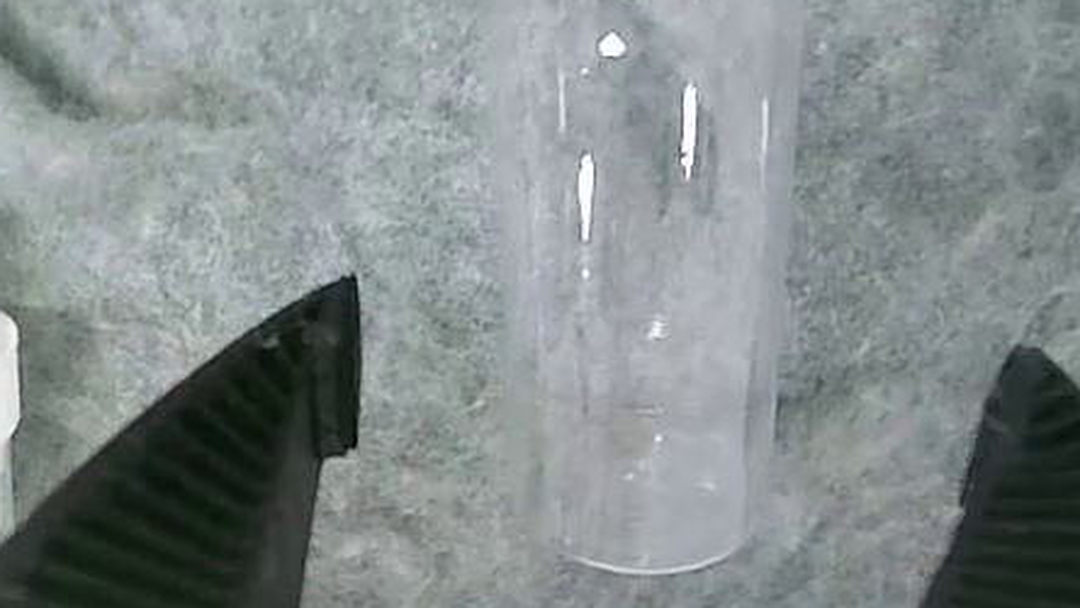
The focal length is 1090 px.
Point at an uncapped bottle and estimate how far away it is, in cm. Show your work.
Pixel: (653, 193)
Endpoints: (498, 161), (789, 179)
Span in pixels = sqrt((789 - 498)**2 + (179 - 161)**2) = 292 px
Physical span ~ 5.0 cm
Depth = focal length * physical span / span in pixels = 1090 * 5.0 / 292 = 18.7 cm
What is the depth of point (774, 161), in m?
0.188
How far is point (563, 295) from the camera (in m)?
0.195
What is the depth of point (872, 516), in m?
0.213
